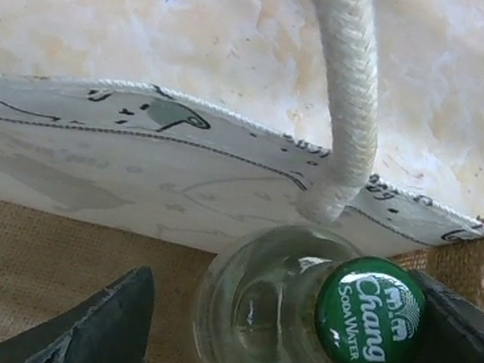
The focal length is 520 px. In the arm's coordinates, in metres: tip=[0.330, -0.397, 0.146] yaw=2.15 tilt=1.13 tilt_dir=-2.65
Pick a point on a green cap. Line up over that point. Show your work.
Green cap: pixel (369, 302)
Spot straight below the gripper: (276, 283)
Gap right in the image ~ 0.013 m
Gap up in the image ~ -0.009 m
Image right, in the arm's axes = (cos(yaw), sin(yaw)) = (cos(2.15), sin(2.15)) = (-0.547, 0.837)
Image up, in the arm's axes = (-sin(yaw), cos(yaw)) = (-0.837, -0.547)
Move = gap right * image right + gap up * image up = 0.013 * (-0.547, 0.837) + (-0.009) * (-0.837, -0.547) = (0.000, 0.016) m
Target = tip + move = (0.330, -0.397) + (0.000, 0.016) = (0.330, -0.381) m
Distance to move = sqrt(0.000**2 + 0.016**2) = 0.016 m
Lined up to begin with (within 0.02 m)? 0.016 < 0.02, so yes
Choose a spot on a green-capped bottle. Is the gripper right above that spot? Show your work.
Green-capped bottle: pixel (306, 318)
Spot straight below the gripper: (276, 283)
Gap right in the image ~ 0.001 m
Gap up in the image ~ -0.011 m
Image right, in the arm's axes = (cos(yaw), sin(yaw)) = (cos(2.15), sin(2.15)) = (-0.547, 0.837)
Image up, in the arm's axes = (-sin(yaw), cos(yaw)) = (-0.837, -0.547)
Move = gap right * image right + gap up * image up = 0.001 * (-0.547, 0.837) + (-0.011) * (-0.837, -0.547) = (0.009, 0.007) m
Target = tip + move = (0.330, -0.397) + (0.009, 0.007) = (0.339, -0.390) m
Distance to move = sqrt(0.009**2 + 0.007**2) = 0.011 m
Lined up (within 0.02 m)? 0.011 < 0.02, so yes
